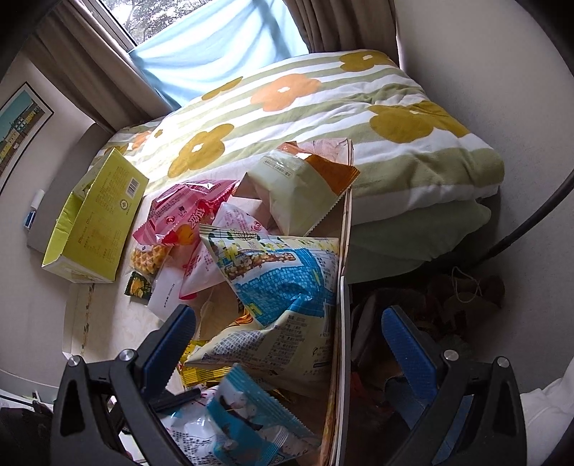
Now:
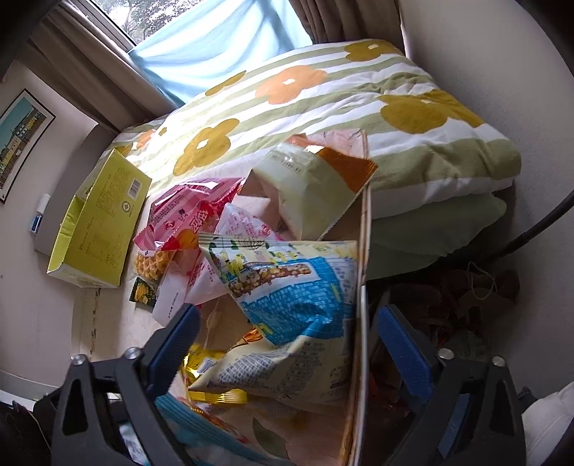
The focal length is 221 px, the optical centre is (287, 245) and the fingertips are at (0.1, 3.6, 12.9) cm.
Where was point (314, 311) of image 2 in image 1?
[297, 290]
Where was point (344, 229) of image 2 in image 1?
[328, 228]
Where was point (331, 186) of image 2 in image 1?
[317, 189]
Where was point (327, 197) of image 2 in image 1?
[313, 198]
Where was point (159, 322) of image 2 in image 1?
[154, 312]
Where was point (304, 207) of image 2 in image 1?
[292, 206]
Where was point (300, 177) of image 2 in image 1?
[290, 180]
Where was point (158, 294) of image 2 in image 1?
[154, 286]
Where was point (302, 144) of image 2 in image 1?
[292, 151]
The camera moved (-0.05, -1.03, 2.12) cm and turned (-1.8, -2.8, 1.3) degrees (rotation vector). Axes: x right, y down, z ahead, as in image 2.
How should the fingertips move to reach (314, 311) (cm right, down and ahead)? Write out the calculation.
Match in image 1: (297, 290)
Lens distortion: small
Without the rotation = (297, 290) rotated by (1.8, 2.8, -1.3) degrees = (309, 283)
Disparity in y = 283 - 311 = -28 px
Pixels from centre = 283 - 245 = 38 px
Depth = (focal length · move down - pixels from centre · move ahead) / disparity = (221 · (-1.03) - 38 · 2.12) / (-28) = (-227.63 - 80.56) / (-28) = -308.19 / (-28) = 11.0 cm
Right of the camera = (x - centre x) · depth / focal length = (314 - 287) · 11.0 / 221 = 1.3 cm
Down from the camera = (y - centre y) · depth / focal length = (311 - 245) · 11.0 / 221 = 3.3 cm
Offset = (right, down, depth) - fingertips = (1.3, 3.3, 11.0) - (0.1, 3.6, 12.9) = (1.2, -0.3, -1.9) cm
Between the fingers? yes
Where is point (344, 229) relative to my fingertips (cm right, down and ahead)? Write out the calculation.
Match in image 1: (328, 228)
Lens distortion: too large to triangulate
Depth by eye ≈ 18.8 cm
Right of the camera ≈ 5.0 cm
Down from the camera ≈ -1.4 cm
Offset = (right, down, depth) - fingertips = (5.0, -1.4, 18.8) - (0.1, 3.6, 12.9) = (4.9, -5.0, 5.9) cm
Between the fingers? no
